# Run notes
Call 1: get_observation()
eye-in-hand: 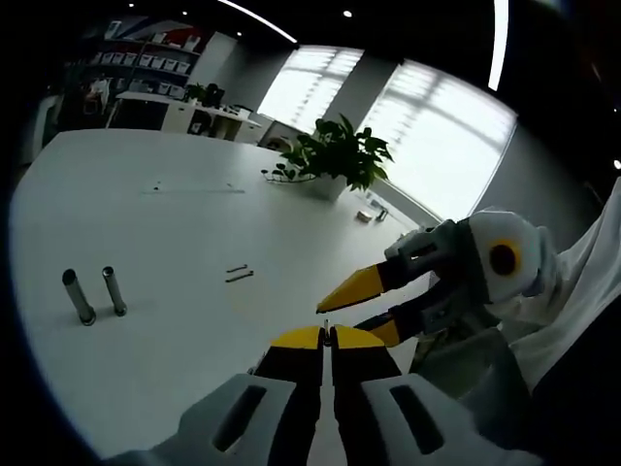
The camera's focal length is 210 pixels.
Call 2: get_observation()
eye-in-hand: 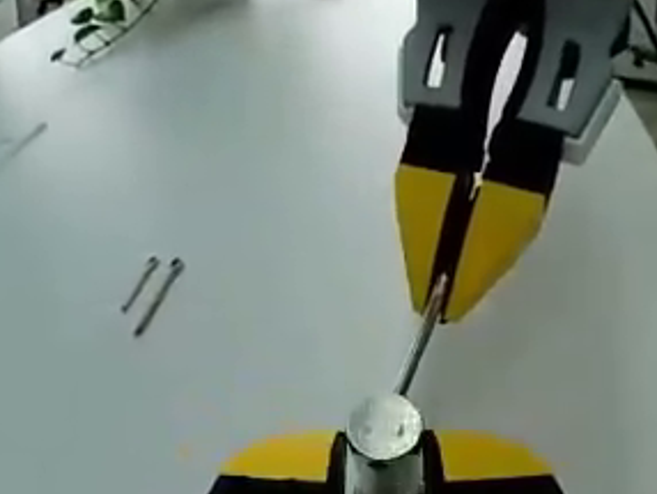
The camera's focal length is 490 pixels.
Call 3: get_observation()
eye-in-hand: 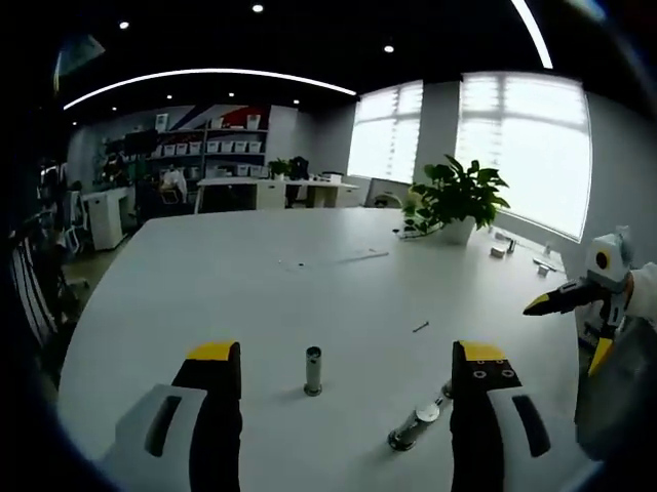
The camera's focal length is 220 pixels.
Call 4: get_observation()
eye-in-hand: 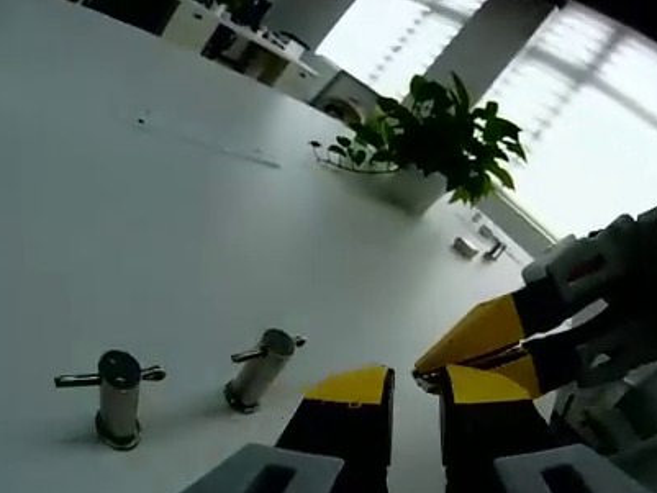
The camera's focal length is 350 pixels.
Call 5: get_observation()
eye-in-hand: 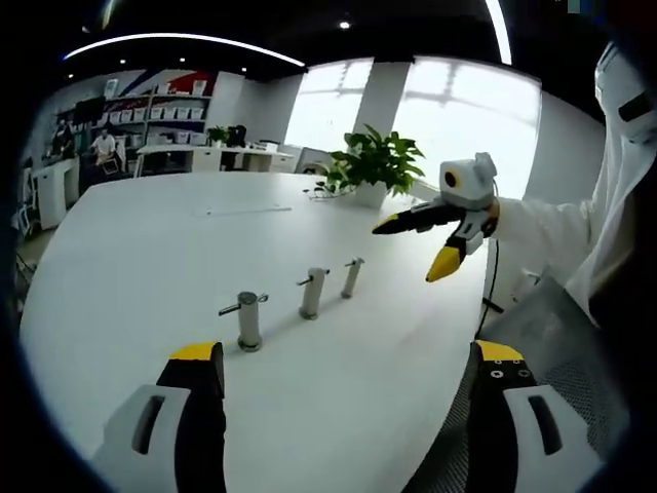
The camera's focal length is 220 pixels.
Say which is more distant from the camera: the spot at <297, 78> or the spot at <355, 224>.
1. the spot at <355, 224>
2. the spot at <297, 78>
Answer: 2. the spot at <297, 78>
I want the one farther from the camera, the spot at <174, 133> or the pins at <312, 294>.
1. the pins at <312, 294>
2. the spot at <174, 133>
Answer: 2. the spot at <174, 133>
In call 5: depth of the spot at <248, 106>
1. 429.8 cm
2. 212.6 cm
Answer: 1. 429.8 cm
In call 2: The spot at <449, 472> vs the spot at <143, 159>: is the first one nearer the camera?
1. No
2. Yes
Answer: 2. Yes
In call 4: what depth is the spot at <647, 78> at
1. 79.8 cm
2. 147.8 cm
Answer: 2. 147.8 cm
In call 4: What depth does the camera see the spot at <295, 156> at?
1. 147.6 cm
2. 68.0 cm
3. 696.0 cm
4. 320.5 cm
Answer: 2. 68.0 cm
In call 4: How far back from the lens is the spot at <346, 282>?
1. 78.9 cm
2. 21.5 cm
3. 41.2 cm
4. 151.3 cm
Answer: 3. 41.2 cm
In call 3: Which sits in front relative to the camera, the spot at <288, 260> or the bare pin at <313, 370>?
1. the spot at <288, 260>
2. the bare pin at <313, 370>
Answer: 2. the bare pin at <313, 370>
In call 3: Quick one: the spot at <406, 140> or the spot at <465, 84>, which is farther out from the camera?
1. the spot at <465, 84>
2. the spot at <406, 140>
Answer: 2. the spot at <406, 140>
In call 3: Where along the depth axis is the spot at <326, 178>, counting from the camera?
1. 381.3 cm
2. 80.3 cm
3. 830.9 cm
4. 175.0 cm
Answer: 1. 381.3 cm
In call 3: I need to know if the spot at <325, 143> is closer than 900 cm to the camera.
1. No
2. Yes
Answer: 2. Yes
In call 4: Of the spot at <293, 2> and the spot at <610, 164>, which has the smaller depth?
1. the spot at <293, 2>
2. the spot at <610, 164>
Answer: 2. the spot at <610, 164>
